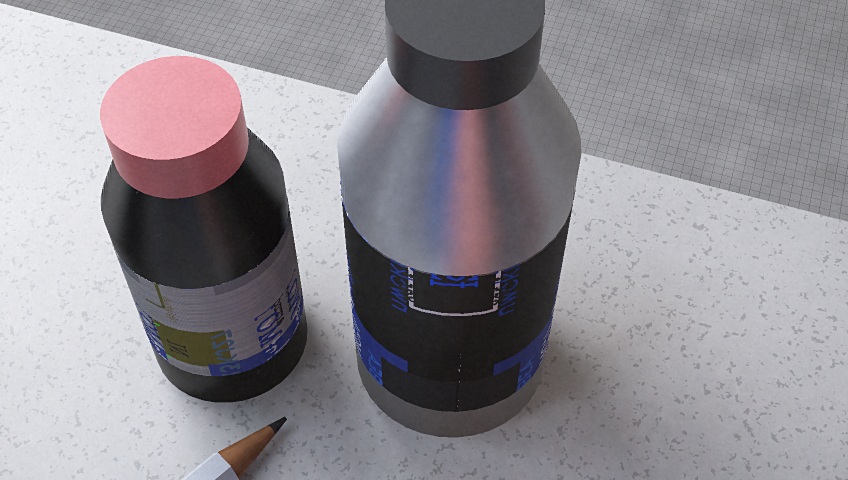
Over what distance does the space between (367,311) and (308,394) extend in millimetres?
50

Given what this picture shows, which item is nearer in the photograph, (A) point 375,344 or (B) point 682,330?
(A) point 375,344

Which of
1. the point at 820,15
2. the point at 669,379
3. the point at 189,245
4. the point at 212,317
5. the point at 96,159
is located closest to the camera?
the point at 189,245

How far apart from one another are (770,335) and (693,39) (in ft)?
3.406

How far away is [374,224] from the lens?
9.25 inches

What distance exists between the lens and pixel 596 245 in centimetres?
33.7

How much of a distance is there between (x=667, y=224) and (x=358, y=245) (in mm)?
128

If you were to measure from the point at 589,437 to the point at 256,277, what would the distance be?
0.328ft

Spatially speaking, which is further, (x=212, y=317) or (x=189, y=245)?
(x=212, y=317)

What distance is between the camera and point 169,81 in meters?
0.246

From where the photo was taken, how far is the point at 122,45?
1.265 ft

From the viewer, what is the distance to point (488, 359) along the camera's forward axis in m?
0.269

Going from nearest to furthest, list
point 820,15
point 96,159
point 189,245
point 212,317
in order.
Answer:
point 189,245 → point 212,317 → point 96,159 → point 820,15

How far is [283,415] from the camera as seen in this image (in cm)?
30.4

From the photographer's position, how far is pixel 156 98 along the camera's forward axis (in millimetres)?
243

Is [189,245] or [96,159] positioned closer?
[189,245]

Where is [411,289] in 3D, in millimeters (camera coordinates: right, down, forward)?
(-3, 11, 246)

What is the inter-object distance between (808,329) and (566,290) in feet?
0.226

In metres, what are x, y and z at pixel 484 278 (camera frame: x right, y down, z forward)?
(0.013, 0.008, 0.239)

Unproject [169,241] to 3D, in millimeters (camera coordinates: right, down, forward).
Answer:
(-56, 0, 250)

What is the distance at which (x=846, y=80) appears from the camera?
1.264 m

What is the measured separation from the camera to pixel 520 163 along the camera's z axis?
0.223 m
